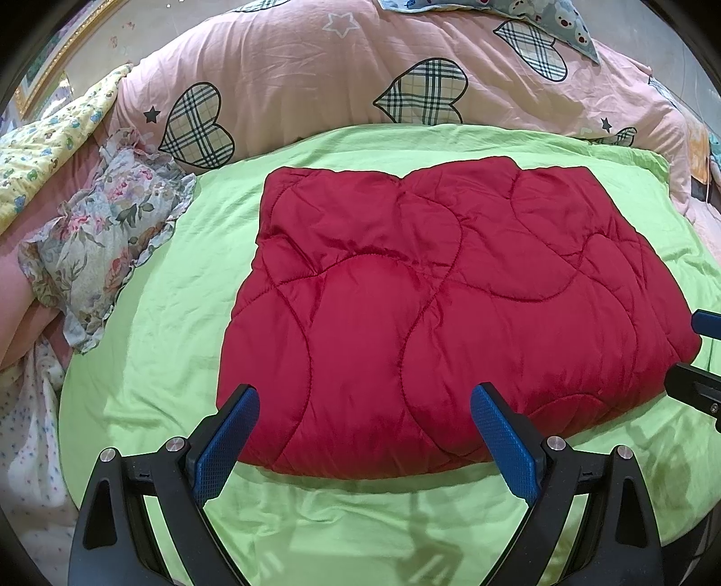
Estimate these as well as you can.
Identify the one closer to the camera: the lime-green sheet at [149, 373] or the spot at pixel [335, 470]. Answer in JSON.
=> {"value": "spot at pixel [335, 470]"}
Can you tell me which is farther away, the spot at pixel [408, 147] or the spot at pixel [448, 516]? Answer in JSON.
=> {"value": "spot at pixel [408, 147]"}
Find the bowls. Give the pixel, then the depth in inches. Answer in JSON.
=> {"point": null, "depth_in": null}
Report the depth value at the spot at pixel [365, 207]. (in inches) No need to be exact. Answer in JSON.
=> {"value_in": 10}
